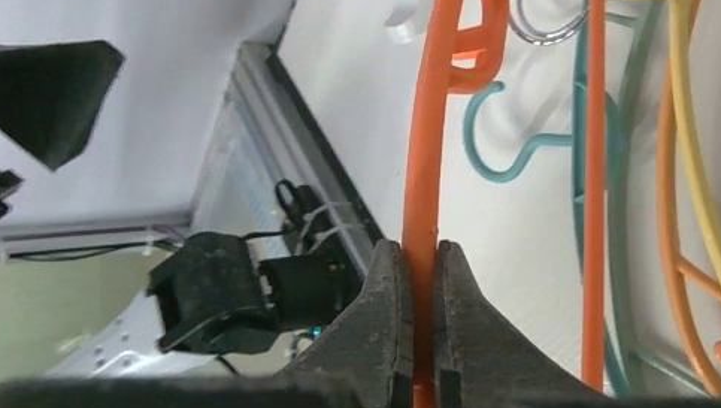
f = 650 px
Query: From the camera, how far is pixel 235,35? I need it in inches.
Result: about 28.6 inches
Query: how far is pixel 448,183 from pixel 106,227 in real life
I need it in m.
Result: about 0.555 metres
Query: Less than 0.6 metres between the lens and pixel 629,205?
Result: yes
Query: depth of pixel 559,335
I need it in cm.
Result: about 37.3 centimetres
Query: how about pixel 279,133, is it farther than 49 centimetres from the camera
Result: yes
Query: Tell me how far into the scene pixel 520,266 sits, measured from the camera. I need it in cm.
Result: about 39.7 centimetres
